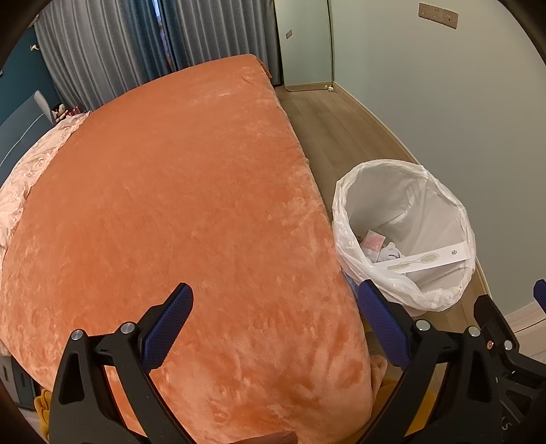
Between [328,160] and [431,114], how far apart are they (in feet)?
2.138

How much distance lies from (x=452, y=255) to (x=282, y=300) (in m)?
0.276

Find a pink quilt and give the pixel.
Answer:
(31, 171)

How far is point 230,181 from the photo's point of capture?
361mm

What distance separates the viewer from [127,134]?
57.6cm

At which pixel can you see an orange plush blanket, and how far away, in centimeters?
[171, 205], 34.6 centimeters

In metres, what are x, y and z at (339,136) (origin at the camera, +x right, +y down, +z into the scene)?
(0.424, -0.555, 1.231)

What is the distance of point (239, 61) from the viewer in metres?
0.945

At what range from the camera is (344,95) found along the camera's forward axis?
1546 millimetres

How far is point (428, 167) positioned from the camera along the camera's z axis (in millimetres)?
884

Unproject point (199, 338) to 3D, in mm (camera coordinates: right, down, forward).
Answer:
(-91, 141, 215)

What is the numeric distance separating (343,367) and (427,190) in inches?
12.99

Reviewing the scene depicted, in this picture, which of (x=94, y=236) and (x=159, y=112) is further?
(x=159, y=112)

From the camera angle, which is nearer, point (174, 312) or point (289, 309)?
point (174, 312)

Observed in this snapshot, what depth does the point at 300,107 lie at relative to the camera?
149.6 cm

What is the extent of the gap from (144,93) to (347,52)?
1.555m

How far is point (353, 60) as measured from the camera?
1.218m

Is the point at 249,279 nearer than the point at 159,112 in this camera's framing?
Yes

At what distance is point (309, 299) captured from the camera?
0.237 m
